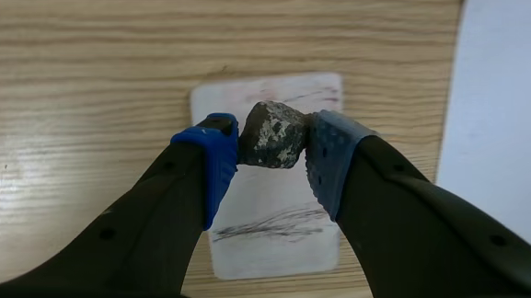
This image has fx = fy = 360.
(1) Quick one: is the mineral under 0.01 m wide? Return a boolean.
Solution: False
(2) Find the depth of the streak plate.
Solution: Approx. 0.17 m
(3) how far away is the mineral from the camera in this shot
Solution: Approx. 0.12 m
